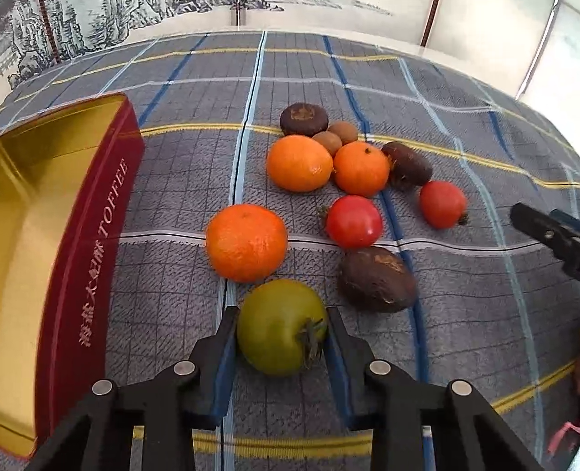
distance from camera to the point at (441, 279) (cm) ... 15.5
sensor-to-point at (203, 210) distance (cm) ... 17.2
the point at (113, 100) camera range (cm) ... 16.5
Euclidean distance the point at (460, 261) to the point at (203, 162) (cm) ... 19.4
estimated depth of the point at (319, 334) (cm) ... 9.9
